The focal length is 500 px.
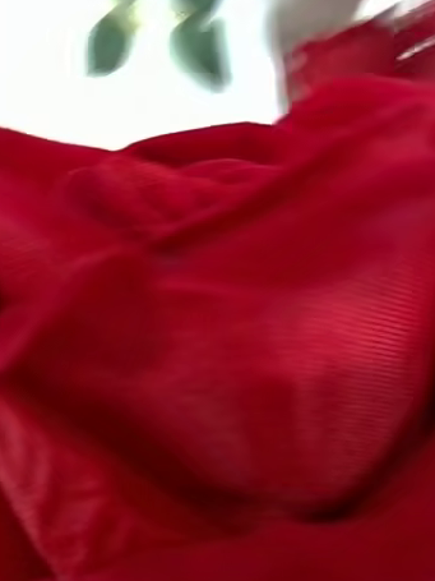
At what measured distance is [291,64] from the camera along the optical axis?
0.297m

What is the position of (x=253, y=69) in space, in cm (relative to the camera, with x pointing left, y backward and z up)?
(-2.2, -31.4, 13.5)

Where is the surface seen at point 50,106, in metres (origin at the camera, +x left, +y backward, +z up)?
(0.106, -0.324, 0.116)

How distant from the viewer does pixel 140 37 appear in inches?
12.72

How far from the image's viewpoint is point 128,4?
0.323 m

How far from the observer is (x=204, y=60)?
0.322 meters

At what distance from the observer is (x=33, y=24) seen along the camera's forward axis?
0.324 metres

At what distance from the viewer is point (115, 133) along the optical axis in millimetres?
325

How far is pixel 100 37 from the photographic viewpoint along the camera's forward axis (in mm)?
322

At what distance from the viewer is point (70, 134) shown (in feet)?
1.065

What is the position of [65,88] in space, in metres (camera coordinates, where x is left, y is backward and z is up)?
(0.096, -0.324, 0.127)

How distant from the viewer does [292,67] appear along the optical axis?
0.975ft
